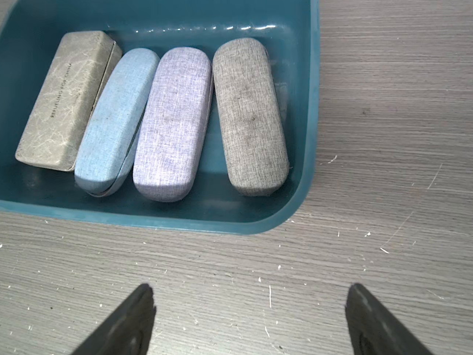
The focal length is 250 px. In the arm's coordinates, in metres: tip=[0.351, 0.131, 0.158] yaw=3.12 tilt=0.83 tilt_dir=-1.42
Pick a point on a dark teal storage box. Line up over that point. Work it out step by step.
Dark teal storage box: pixel (205, 4)
Going straight down, the gripper lands at: (289, 268)
Error right in the image ≈ -0.083 m
Error up in the image ≈ 0.261 m
Image right, in the arm's axes = (cos(yaw), sin(yaw)) = (cos(3.12), sin(3.12)) = (-1.000, 0.022)
Image up, in the arm's axes = (-sin(yaw), cos(yaw)) = (-0.022, -1.000)
Move = error right × image right + error up × image up = -0.083 × (-1.000, 0.022) + 0.261 × (-0.022, -1.000) = (0.077, -0.263) m
New position = tip + move = (0.351, 0.131) + (0.077, -0.263) = (0.428, -0.132) m
Distance to move = √(0.077² + (-0.263)²) = 0.274 m
Lined up before the move (within 0.02 m)? 0.274 ≥ 0.02, so no
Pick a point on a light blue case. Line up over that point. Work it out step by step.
Light blue case: pixel (109, 141)
Going straight down, the gripper lands at: (289, 268)
Error right in the image ≈ -0.163 m
Error up in the image ≈ 0.106 m
Image right, in the arm's axes = (cos(yaw), sin(yaw)) = (cos(3.12), sin(3.12)) = (-1.000, 0.022)
Image up, in the arm's axes = (-sin(yaw), cos(yaw)) = (-0.022, -1.000)
Move = error right × image right + error up × image up = -0.163 × (-1.000, 0.022) + 0.106 × (-0.022, -1.000) = (0.161, -0.110) m
New position = tip + move = (0.351, 0.131) + (0.161, -0.110) = (0.512, 0.021) m
Distance to move = √(0.161² + (-0.110)²) = 0.195 m
Lined up before the move (within 0.02 m)? 0.195 ≥ 0.02, so no
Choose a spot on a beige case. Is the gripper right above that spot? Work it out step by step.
Beige case: pixel (87, 56)
Going straight down, the gripper lands at: (289, 268)
Error right in the image ≈ -0.211 m
Error up in the image ≈ 0.203 m
Image right, in the arm's axes = (cos(yaw), sin(yaw)) = (cos(3.12), sin(3.12)) = (-1.000, 0.022)
Image up, in the arm's axes = (-sin(yaw), cos(yaw)) = (-0.022, -1.000)
Move = error right × image right + error up × image up = -0.211 × (-1.000, 0.022) + 0.203 × (-0.022, -1.000) = (0.207, -0.208) m
New position = tip + move = (0.351, 0.131) + (0.207, -0.208) = (0.558, -0.077) m
Distance to move = √(0.207² + (-0.208)²) = 0.293 m
Lined up (within 0.02 m)? 0.293 ≥ 0.02, so no
